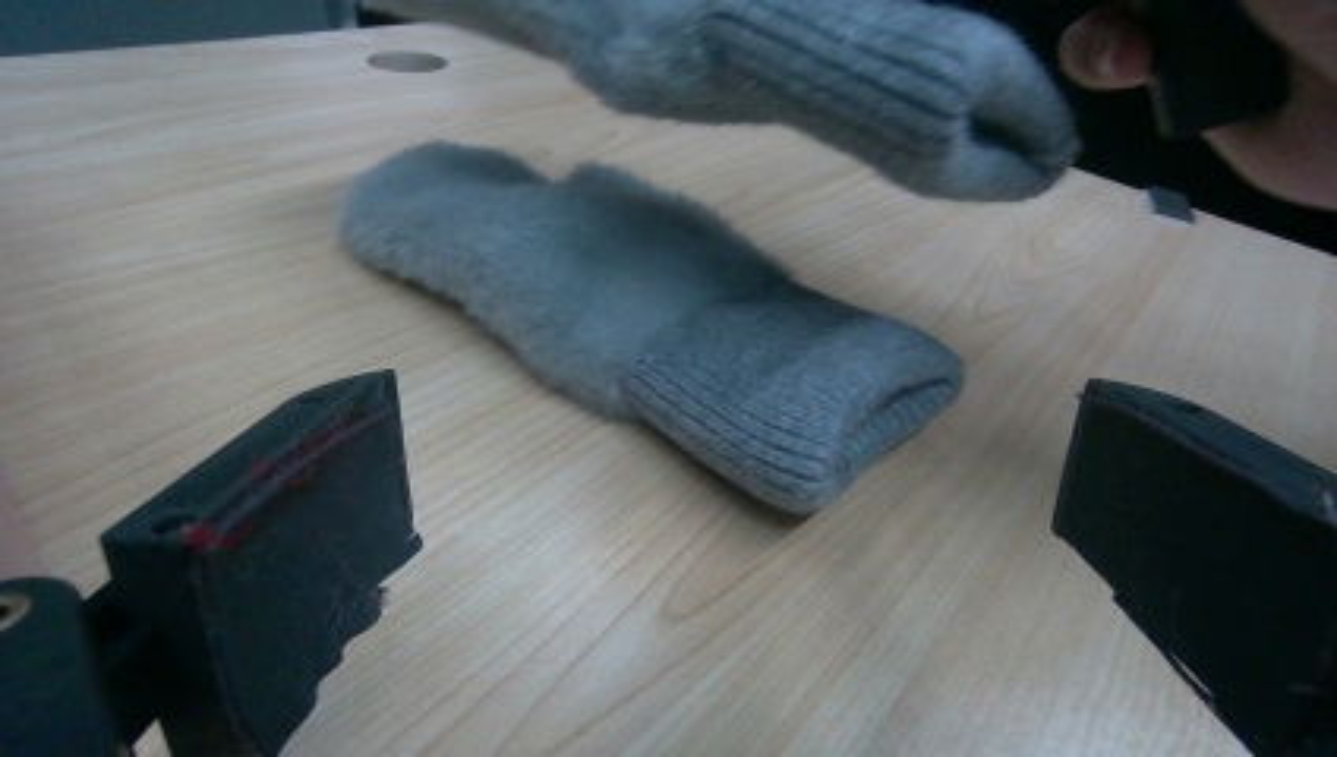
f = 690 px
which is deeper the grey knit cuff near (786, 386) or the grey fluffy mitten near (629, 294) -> grey fluffy mitten
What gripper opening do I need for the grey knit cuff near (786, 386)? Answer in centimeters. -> 6.6
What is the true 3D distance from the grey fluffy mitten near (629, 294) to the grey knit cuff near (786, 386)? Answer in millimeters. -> 63
